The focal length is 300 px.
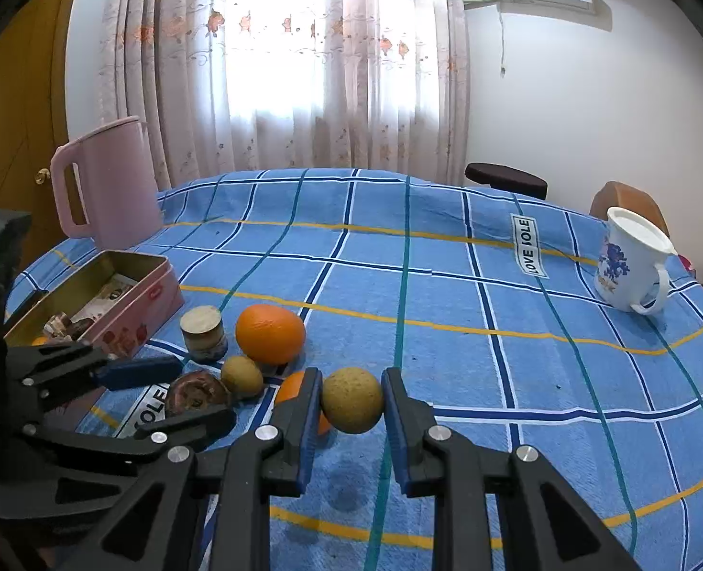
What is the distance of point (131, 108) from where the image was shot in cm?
63.1

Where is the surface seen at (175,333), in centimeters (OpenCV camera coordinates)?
(-15.0, 3.9, 21.6)

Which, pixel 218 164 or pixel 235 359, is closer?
pixel 235 359

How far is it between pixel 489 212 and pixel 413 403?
1.036 ft

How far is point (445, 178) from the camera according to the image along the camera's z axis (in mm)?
2096

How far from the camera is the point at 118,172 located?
32.3cm

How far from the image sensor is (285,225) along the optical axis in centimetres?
38.1

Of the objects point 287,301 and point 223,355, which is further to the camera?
point 287,301

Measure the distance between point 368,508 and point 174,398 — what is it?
0.12 meters

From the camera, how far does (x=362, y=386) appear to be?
10.3 cm

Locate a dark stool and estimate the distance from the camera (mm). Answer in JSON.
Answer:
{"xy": [506, 180], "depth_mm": 1613}

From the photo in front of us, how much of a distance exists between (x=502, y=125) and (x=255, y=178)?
2.28 m

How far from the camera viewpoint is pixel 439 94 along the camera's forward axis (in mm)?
1675

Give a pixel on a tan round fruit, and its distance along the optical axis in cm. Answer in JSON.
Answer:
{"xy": [353, 406], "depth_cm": 9.9}

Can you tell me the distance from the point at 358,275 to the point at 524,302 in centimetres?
16.2

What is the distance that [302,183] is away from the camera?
405 millimetres

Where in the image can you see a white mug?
(630, 266)

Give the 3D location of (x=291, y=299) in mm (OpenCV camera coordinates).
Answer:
(-52, 12, 251)

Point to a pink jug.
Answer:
(106, 181)

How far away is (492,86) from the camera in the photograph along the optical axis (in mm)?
1760

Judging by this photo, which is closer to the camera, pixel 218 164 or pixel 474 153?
pixel 218 164
